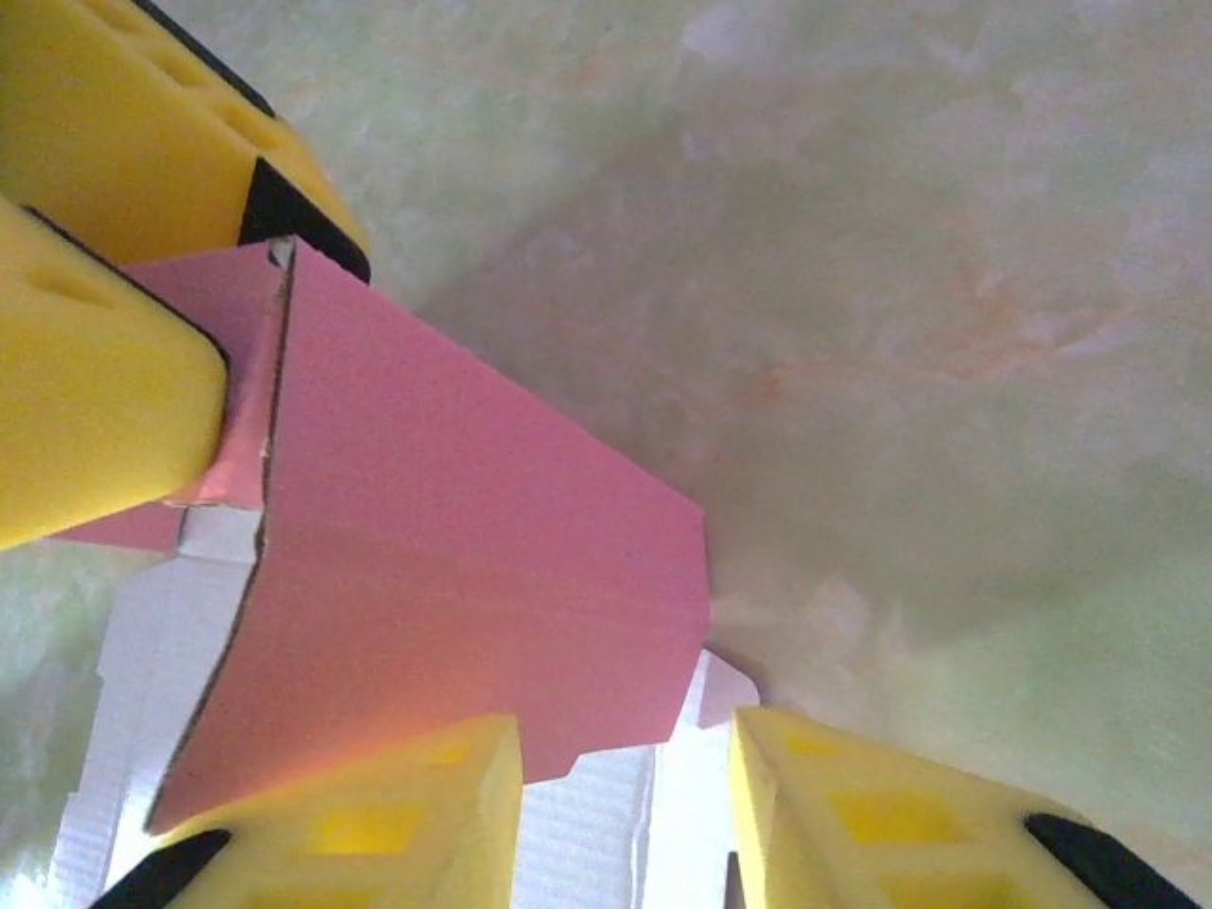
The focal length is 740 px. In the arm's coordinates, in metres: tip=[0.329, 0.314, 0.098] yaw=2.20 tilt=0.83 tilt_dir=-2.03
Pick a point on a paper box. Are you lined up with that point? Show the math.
Paper box: at (474, 550)
Where the gripper would land if it went straight down: (795, 708)
Offset right in the picture ≈ -0.014 m
Offset up in the picture ≈ 0.025 m
Picture right, in the arm's axes = (cos(yaw), sin(yaw)) = (cos(2.20), sin(2.20)) = (-0.589, 0.808)
Picture up, in the arm's axes = (-sin(yaw), cos(yaw)) = (-0.808, -0.589)
Move = offset right × picture right + offset up × picture up = -0.014 × (-0.589, 0.808) + 0.025 × (-0.808, -0.589) = (-0.012, -0.026) m
New position = tip + move = (0.329, 0.314) + (-0.012, -0.026) = (0.317, 0.288) m
Length of the move = √((-0.012)² + (-0.026)²) = 0.029 m
Lined up (within 0.02 m)? 0.029 ≥ 0.02, so no
